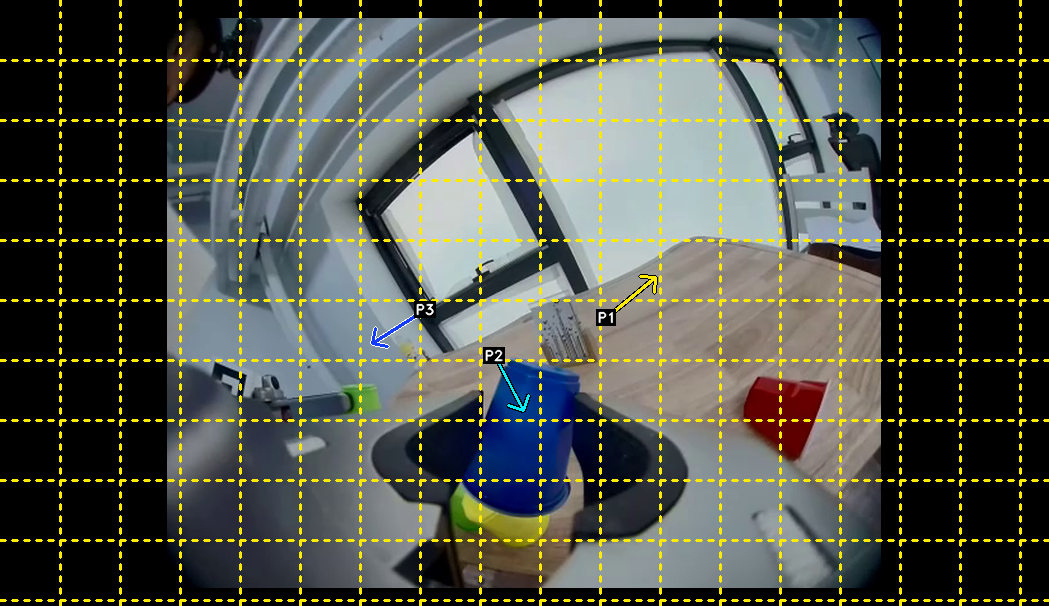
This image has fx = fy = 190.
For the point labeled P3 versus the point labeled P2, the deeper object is the point labeled P3.
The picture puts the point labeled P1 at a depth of 47.6 cm.
